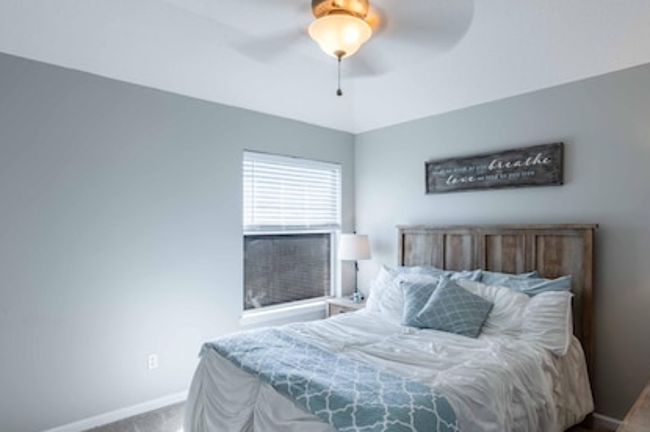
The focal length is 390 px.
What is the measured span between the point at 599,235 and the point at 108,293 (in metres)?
3.57

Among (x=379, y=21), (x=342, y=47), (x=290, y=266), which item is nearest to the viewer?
(x=342, y=47)

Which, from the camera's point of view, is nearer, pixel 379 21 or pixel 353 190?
pixel 379 21

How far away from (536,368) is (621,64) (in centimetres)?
209

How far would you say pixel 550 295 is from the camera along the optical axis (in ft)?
8.05

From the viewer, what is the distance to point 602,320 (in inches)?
102

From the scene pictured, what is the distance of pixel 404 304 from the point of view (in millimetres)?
2909

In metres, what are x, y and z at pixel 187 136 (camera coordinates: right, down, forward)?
(-1.13, -0.65, 3.30)

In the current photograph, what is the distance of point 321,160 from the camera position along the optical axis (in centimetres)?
419

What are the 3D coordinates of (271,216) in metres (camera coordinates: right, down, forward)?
(-0.51, 0.01, 3.86)

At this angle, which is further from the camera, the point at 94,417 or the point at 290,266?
the point at 290,266

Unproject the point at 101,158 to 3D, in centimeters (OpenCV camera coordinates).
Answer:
(-160, -41, 291)

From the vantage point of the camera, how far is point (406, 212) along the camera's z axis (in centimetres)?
392

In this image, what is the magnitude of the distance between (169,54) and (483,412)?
3.03 metres

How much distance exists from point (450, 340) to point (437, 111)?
219cm

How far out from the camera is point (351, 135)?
447 centimetres

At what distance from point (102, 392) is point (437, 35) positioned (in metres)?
3.37

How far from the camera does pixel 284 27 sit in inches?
100

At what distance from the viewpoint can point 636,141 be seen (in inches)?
97.7

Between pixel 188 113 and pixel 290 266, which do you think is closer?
pixel 188 113

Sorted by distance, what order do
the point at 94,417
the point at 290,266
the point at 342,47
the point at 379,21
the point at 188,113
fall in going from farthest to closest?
1. the point at 290,266
2. the point at 188,113
3. the point at 94,417
4. the point at 379,21
5. the point at 342,47

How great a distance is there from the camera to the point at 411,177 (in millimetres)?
3885

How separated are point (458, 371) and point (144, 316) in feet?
7.84
